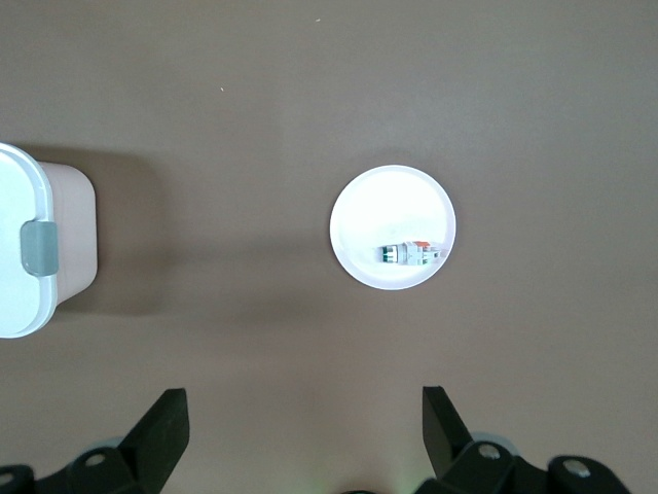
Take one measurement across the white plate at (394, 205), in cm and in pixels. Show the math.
True span ≈ 18.5 cm
Edges: (392, 165), (392, 289)
Apparent span = 289 − 165 = 124 px
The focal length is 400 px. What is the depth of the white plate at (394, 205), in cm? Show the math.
Distance from the camera = focal length × true span / apparent span = 400 × 18.5 / 124 = 59.7 cm
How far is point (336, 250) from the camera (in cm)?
59.6
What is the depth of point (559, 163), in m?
0.579
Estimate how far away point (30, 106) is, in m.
0.589
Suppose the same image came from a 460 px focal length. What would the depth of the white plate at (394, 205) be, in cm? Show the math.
Distance from the camera = focal length × true span / apparent span = 460 × 18.5 / 124 = 68.6 cm
